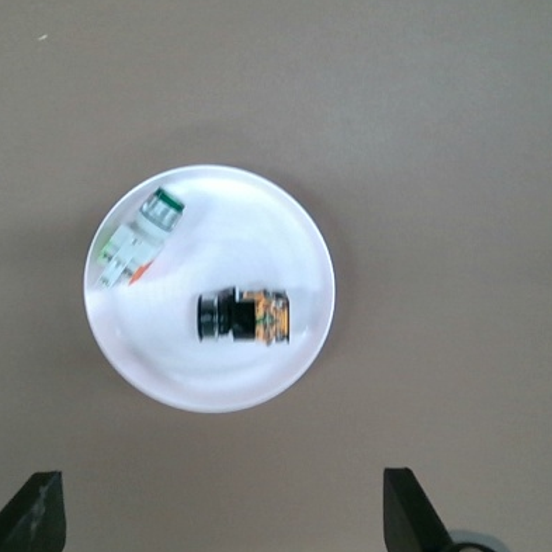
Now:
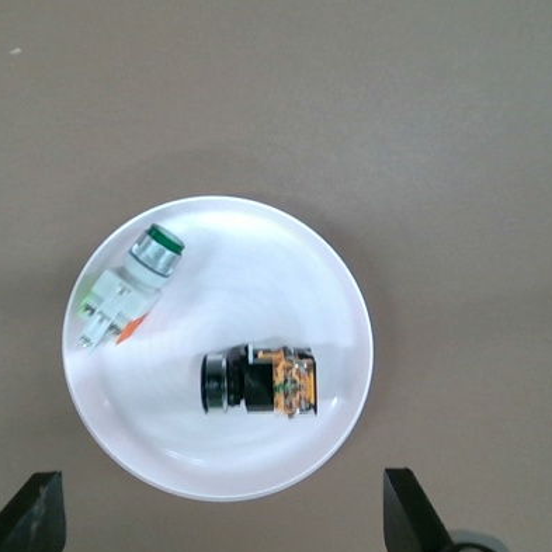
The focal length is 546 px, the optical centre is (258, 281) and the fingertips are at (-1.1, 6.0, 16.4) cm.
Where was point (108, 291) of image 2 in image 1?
[123, 241]
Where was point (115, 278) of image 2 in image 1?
[129, 231]
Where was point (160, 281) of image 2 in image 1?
[164, 234]
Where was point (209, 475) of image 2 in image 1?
[203, 391]
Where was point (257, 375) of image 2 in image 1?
[242, 311]
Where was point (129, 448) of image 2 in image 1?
[138, 369]
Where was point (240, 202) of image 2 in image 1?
[231, 171]
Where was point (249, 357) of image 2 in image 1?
[236, 297]
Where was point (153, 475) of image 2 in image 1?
[157, 391]
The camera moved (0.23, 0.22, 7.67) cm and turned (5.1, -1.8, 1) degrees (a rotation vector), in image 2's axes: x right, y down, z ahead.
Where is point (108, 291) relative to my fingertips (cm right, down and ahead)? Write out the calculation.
In image 1: (123, 241)
Lens distortion: small
Without the rotation = (123, 241) rotated by (-5.1, 1.8, -1) degrees = (141, 292)
Disparity in x = 141 - 108 = 33 px
Pixels from centre = 141 - 258 = -117 px
Depth = (focal length * move right - pixels from centre * move ahead) / disparity = (546 * 0.23 - (-117) * 7.67) / 33 = (125.58 - (-897.39)) / 33 = 1022.97 / 33 = 31.0 cm
Right of the camera = (x - centre x) * depth / focal length = (108 - 258) * 31.0 / 546 = -8.5 cm
Down from the camera = (y - centre y) * depth / focal length = (291 - 281) * 31.0 / 546 = 0.6 cm
Offset = (right, down, depth) - fingertips = (-8.5, 0.6, 31.0) - (-1.1, 6.0, 16.4) = (-7.4, -5.4, 14.6) cm
Between the fingers? no
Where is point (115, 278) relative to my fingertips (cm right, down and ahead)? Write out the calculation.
In image 1: (129, 231)
Lens distortion: small
Without the rotation = (129, 231) rotated by (-5.1, 1.8, -1) degrees = (147, 282)
Disparity in x = 147 - 115 = 32 px
Pixels from centre = 147 - 258 = -111 px
Depth = (focal length * move right - pixels from centre * move ahead) / disparity = (546 * 0.23 - (-111) * 7.67) / 32 = (125.58 - (-851.37)) / 32 = 976.95 / 32 = 30.5 cm
Right of the camera = (x - centre x) * depth / focal length = (115 - 258) * 30.5 / 546 = -8.0 cm
Down from the camera = (y - centre y) * depth / focal length = (278 - 281) * 30.5 / 546 = -0.2 cm
Offset = (right, down, depth) - fingertips = (-8.0, -0.2, 30.5) - (-1.1, 6.0, 16.4) = (-6.9, -6.2, 14.1) cm
Between the fingers? no
